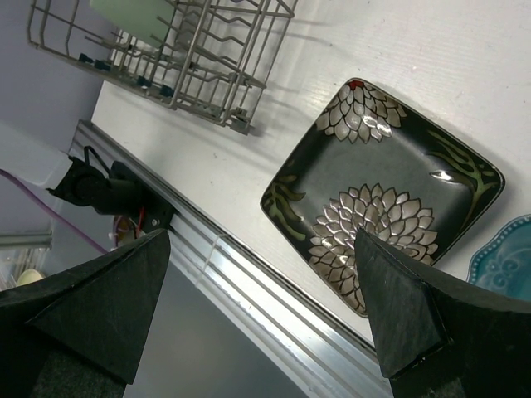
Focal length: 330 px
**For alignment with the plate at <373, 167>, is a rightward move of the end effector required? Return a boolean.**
true

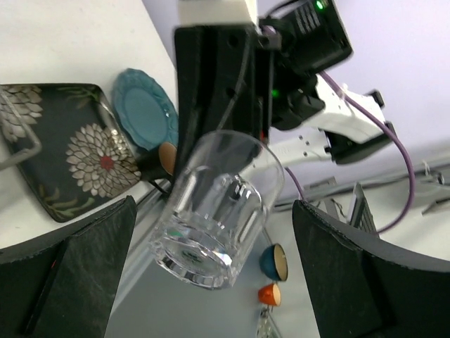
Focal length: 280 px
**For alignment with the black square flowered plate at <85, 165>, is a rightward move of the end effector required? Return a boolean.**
false

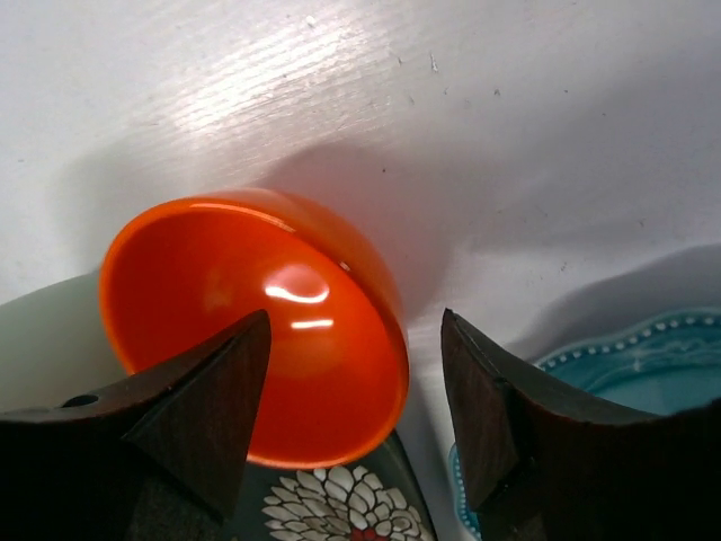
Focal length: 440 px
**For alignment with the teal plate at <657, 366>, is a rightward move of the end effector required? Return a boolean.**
true

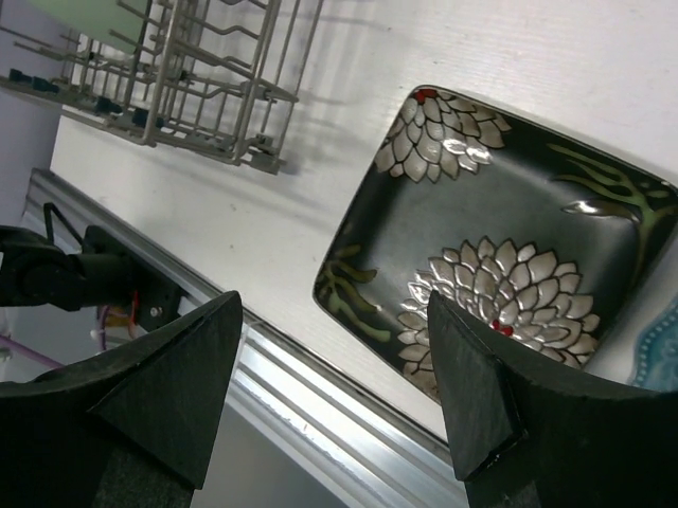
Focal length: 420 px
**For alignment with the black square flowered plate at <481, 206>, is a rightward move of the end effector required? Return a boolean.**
true

